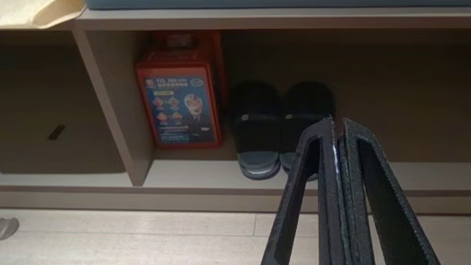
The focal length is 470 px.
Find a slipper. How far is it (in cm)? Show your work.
Location: (253, 97)
Edges: (232, 130), (279, 130)
Apparent span = 279 - 232 = 47 px
True span: about 9.6 cm
Distance from the camera = focal length * true span / apparent span = 470 * 9.6 / 47 = 96.0 cm
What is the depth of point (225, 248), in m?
0.88
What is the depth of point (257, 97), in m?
1.02
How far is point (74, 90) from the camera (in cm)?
110.3
